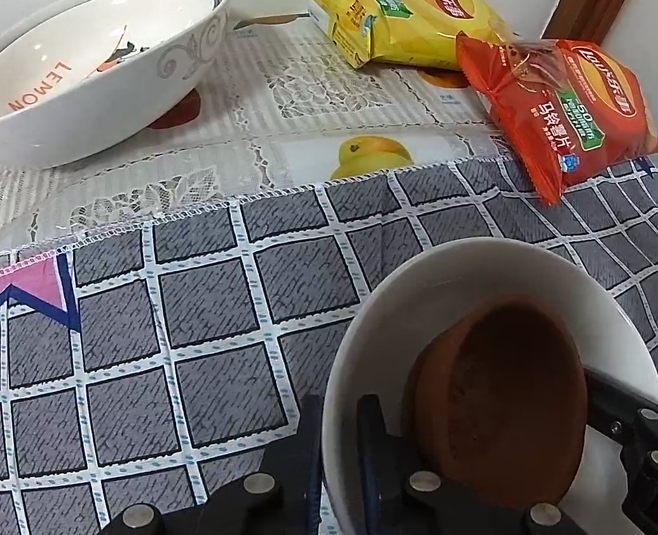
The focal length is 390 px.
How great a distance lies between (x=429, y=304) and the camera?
119 millimetres

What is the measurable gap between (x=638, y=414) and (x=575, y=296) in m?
0.049

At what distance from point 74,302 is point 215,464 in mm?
95

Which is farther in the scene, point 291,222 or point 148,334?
point 291,222

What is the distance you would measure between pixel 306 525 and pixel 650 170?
1.275 ft

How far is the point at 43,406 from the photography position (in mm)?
125

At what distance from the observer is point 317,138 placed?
0.211m

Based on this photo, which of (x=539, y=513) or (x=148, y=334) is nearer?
(x=539, y=513)

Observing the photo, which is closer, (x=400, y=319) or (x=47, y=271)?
(x=400, y=319)

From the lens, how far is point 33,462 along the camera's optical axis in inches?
4.40

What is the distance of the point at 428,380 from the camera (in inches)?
3.80

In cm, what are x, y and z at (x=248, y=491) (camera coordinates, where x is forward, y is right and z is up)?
(6.9, -1.7, -4.5)

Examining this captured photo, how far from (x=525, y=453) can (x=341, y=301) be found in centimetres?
9.4

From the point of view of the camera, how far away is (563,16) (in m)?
0.374

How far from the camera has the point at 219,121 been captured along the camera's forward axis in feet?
0.722

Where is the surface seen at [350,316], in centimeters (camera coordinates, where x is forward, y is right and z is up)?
(16.0, 0.9, -2.0)

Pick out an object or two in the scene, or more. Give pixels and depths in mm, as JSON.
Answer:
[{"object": "yellow snack bag", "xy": [403, 18], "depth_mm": 233}, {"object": "brown clay dish", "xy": [499, 400], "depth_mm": 116}, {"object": "white bowl", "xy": [473, 273], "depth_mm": 122}, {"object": "grey checked cloth", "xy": [124, 375], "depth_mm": 138}, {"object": "red chip bag", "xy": [563, 114], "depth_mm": 192}]

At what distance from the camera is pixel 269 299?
160mm
